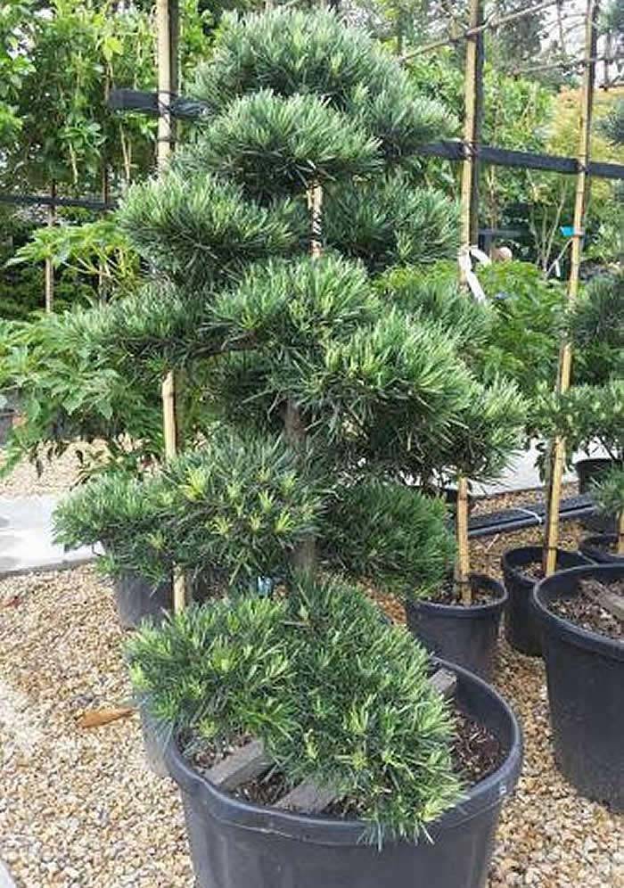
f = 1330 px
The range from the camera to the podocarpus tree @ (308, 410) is 240 centimeters.
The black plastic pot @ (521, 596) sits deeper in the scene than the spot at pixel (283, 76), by 149 centimeters.
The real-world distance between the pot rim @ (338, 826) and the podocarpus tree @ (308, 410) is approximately 72 centimeters.
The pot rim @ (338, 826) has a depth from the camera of 224 centimeters.
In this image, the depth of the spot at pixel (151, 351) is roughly 237 centimeters.
